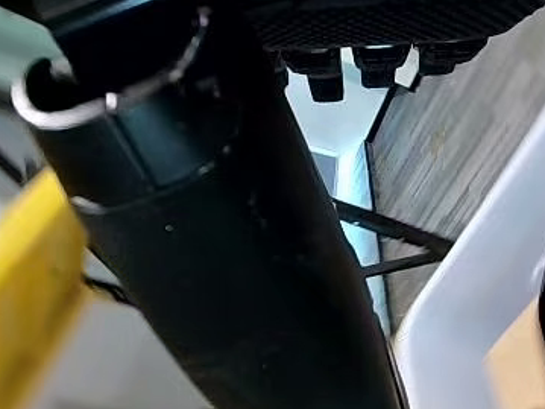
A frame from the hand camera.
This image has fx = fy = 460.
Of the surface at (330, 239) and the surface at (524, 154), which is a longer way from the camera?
The surface at (524, 154).
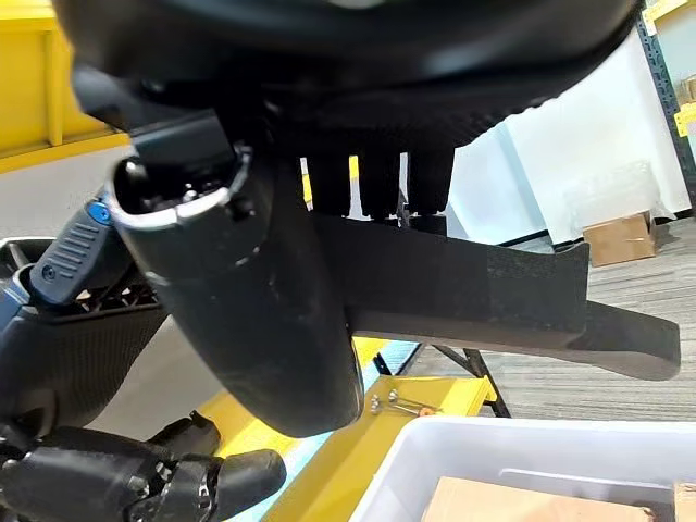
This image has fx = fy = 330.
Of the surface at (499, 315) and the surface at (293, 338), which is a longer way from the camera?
The surface at (499, 315).
